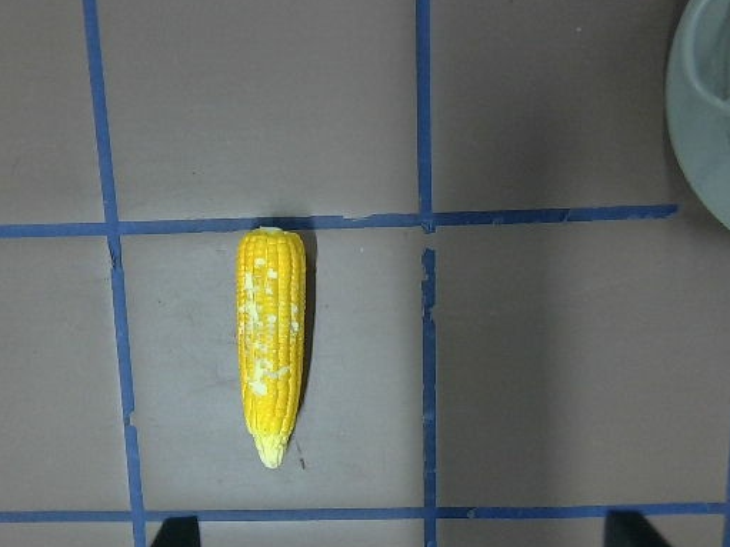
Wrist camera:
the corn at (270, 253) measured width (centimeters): 4.6
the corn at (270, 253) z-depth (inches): 18.0
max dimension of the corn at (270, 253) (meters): 0.181
